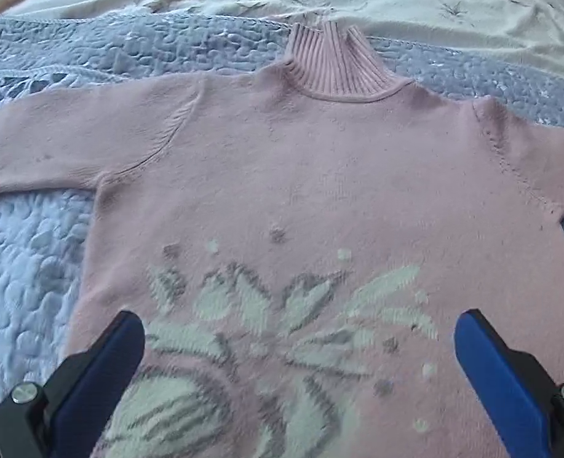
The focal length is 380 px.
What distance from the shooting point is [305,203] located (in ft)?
1.081

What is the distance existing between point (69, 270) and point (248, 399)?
17.1cm

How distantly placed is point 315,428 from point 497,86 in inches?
19.78

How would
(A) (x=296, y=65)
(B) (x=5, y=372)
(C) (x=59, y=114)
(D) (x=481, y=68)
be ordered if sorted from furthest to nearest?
(D) (x=481, y=68) > (A) (x=296, y=65) > (C) (x=59, y=114) > (B) (x=5, y=372)

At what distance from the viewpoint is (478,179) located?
0.355 m

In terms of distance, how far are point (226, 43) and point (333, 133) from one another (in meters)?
0.212

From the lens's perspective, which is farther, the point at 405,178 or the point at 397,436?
the point at 405,178

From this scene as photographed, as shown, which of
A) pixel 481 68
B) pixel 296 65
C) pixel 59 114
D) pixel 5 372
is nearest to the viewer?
pixel 5 372

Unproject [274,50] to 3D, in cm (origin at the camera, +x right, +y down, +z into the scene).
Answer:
(-1.3, -24.6, 48.0)

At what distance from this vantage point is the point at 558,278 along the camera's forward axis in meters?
0.280

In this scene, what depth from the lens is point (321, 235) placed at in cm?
31.2

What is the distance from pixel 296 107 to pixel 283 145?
0.064m

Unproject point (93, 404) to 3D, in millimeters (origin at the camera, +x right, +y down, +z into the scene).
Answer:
(-48, 45, 80)

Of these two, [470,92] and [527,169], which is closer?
[527,169]

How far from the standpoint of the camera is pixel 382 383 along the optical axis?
0.787 ft

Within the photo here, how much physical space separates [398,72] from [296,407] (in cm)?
43.9

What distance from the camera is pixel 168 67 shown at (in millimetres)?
431

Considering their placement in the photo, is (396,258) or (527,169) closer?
(396,258)

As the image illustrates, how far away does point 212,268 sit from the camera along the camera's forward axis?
28.0 cm

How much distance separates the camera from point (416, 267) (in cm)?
29.9

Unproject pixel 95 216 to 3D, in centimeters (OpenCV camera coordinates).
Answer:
(-15.7, -0.9, 29.0)

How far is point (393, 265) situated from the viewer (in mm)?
299

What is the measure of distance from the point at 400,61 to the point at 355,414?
461 mm
